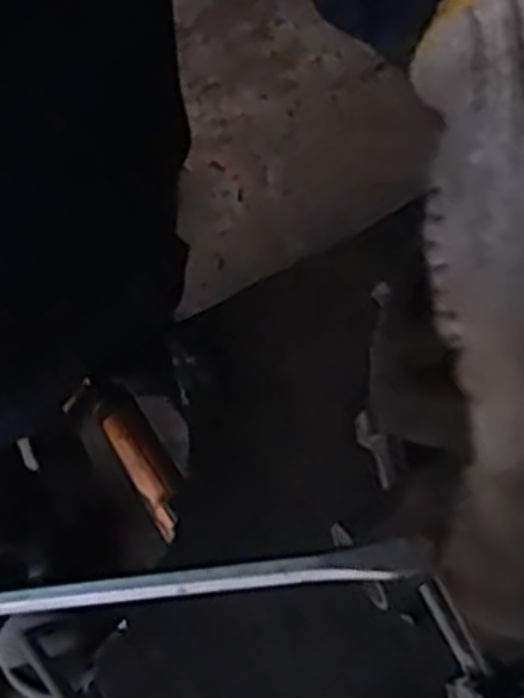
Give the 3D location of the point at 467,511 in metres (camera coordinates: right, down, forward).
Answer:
(0.044, 0.035, 0.222)

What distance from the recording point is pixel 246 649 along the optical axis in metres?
0.36

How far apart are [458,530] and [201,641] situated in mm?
167

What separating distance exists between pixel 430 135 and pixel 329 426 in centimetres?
113.1

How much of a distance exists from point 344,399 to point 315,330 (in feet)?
0.10

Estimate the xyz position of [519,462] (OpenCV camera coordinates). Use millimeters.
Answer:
(52, 23, 206)

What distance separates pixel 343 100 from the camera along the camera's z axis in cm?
142.0

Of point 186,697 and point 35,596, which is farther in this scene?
point 186,697

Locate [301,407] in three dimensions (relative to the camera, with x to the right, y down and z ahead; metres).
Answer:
(0.015, 0.023, 0.397)

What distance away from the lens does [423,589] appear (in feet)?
1.22

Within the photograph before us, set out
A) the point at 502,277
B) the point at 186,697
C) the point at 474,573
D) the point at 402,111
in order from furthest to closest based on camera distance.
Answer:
the point at 402,111 → the point at 186,697 → the point at 474,573 → the point at 502,277

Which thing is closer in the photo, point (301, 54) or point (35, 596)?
point (35, 596)

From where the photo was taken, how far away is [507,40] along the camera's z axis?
20.4cm

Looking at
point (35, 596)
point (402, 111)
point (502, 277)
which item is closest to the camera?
point (502, 277)

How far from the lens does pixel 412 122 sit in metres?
1.40

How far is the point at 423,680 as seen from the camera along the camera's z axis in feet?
1.22

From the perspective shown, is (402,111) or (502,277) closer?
(502,277)

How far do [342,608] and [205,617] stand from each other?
5.1 centimetres

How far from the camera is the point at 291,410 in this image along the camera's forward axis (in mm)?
397

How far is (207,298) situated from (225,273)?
0.05 m

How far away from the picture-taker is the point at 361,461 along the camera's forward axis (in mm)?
392

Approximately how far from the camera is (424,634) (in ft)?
1.23

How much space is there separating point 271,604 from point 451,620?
6.4cm
